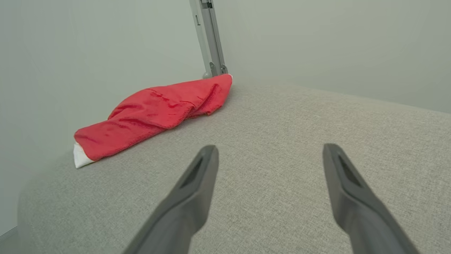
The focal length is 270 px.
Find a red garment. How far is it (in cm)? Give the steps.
Location: (154, 113)
Edges: (77, 143), (232, 78)
Size in pixels = √((232 − 77)² + (143 − 78)²) = 168 px
True size ≈ 29.4 cm
Depth = focal length × true size ÷ size in pixels = 270 × 29.4 ÷ 168 = 47.2 cm
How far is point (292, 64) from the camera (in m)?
0.949
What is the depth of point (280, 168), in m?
0.321
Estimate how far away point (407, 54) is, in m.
0.701
